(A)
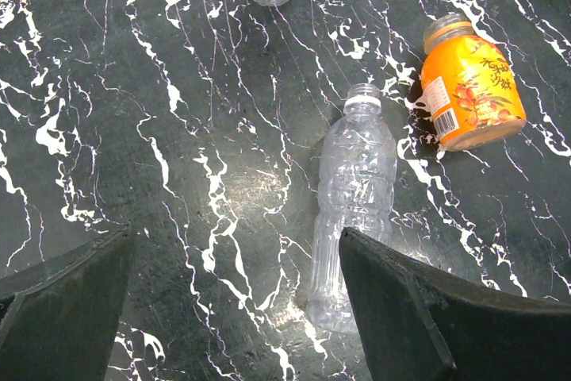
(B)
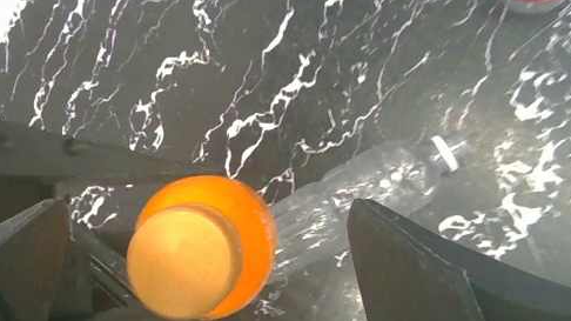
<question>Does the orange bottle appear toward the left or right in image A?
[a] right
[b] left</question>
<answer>[a] right</answer>
